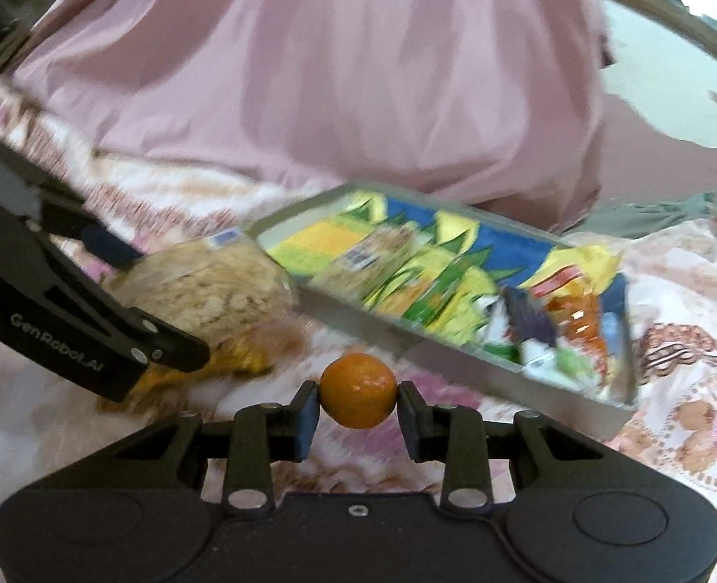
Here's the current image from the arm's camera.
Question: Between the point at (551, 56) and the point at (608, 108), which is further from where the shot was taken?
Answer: the point at (608, 108)

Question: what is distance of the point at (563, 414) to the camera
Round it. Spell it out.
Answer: twenty-one centimetres

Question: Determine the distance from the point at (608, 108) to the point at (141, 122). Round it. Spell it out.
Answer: eighty-eight centimetres

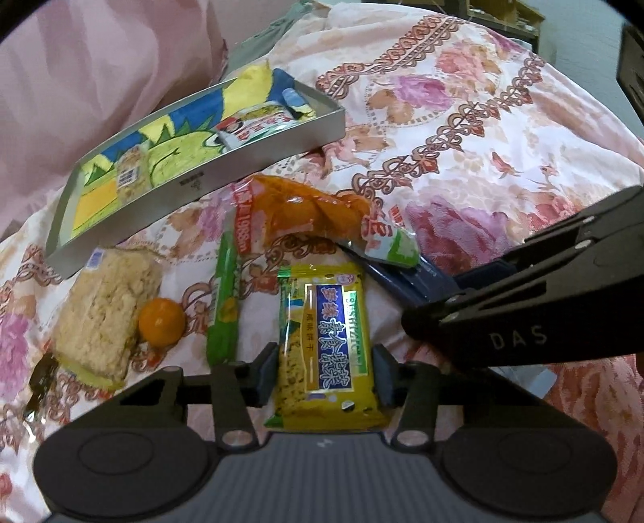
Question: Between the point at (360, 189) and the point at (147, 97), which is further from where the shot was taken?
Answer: the point at (147, 97)

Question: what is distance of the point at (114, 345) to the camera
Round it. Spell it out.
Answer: sixteen centimetres

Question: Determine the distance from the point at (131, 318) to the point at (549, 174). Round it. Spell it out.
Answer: forty-one centimetres

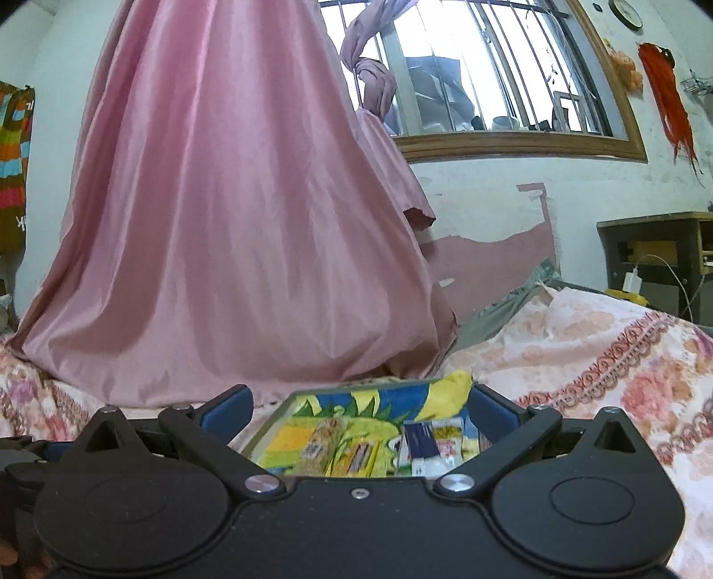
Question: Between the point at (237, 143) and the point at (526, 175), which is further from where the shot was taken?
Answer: the point at (526, 175)

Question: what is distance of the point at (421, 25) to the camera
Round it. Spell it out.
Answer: eighty-two centimetres

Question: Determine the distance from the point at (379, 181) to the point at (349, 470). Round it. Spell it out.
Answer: forty-nine centimetres

